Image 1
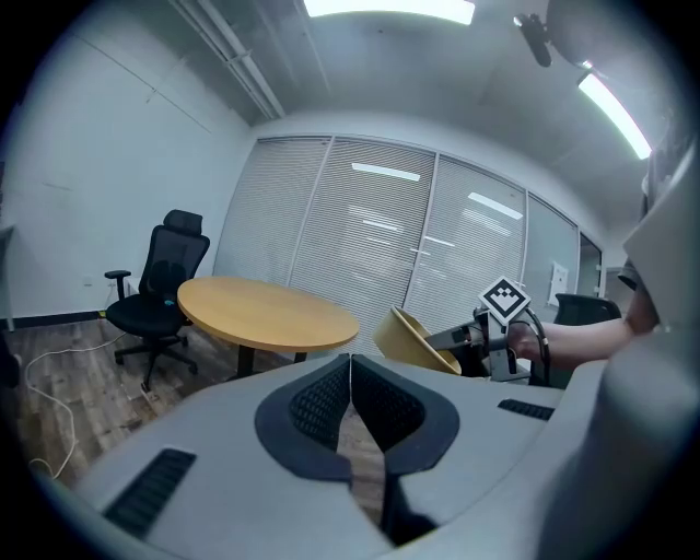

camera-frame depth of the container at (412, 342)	0.6 feet
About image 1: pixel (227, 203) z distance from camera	5.6 feet
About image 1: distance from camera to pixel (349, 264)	4.9 feet
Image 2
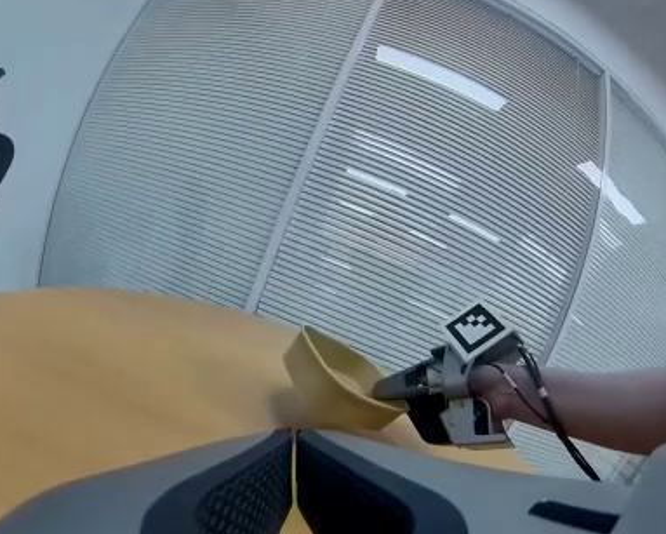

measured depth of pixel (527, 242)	2.9 feet
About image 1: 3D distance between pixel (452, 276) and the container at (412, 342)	4.8 feet
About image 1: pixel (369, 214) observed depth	4.9 feet
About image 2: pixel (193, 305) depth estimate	1.9 feet
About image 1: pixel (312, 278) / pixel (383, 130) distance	5.8 feet
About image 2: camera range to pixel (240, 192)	2.9 feet
